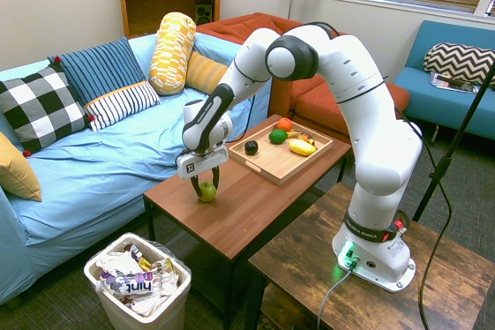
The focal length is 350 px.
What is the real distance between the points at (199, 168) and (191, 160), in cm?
5.1
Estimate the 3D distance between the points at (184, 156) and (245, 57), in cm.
43.2
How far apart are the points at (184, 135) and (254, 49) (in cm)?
33.5
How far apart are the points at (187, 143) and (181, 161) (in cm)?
13.9
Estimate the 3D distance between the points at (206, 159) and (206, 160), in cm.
0.5
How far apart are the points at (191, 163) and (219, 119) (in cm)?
26.8
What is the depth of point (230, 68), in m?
0.956
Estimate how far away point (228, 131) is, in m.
1.119
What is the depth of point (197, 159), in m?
1.218
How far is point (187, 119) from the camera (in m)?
1.157
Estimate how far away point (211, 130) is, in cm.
102.1
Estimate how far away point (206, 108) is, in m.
0.995
